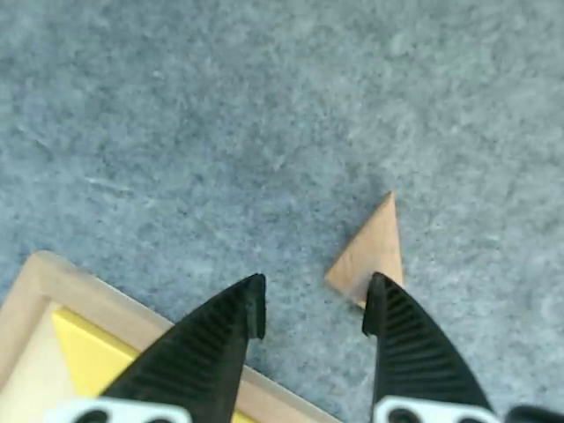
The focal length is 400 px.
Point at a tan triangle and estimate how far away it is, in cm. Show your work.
Location: (369, 252)
Edge pixels: (355, 234), (402, 270)
Size in pixels = √((402 - 355)² + (270 - 234)²) = 59 px
Actual size ≈ 1.9 cm
Depth = focal length · actual size / size in pixels = 400 · 1.9 / 59 = 12.9 cm
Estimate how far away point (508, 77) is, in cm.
12.4
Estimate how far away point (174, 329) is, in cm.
9.5
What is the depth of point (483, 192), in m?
0.127
